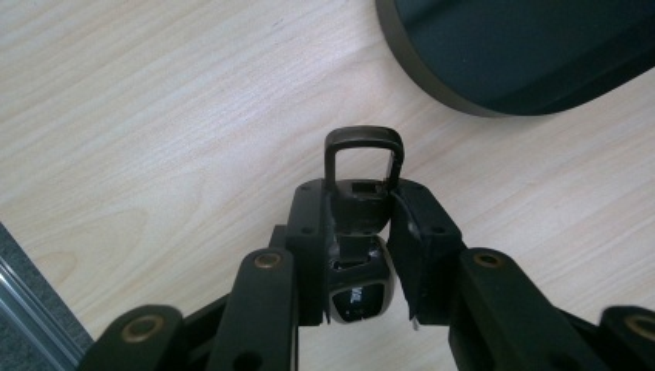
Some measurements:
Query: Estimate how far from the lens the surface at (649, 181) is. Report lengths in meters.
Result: 0.21m
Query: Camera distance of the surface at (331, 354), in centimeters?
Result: 21cm
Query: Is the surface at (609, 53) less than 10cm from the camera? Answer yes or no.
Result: No
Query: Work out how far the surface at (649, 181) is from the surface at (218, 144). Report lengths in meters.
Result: 0.27m
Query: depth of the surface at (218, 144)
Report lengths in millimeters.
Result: 189mm
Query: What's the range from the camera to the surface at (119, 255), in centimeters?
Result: 20cm
